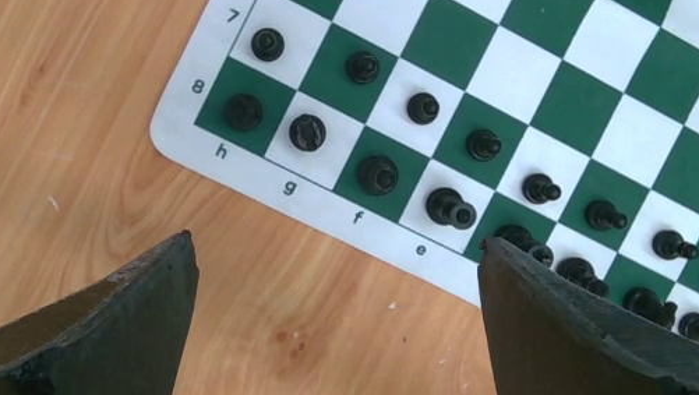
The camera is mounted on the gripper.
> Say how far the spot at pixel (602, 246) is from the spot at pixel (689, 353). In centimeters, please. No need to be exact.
25cm
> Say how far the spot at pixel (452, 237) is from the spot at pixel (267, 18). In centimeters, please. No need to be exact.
14cm
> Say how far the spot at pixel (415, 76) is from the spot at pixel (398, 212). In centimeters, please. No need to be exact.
7cm
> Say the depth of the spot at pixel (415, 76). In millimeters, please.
297mm
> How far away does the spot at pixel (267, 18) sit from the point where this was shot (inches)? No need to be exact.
11in
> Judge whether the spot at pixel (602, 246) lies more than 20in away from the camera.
no
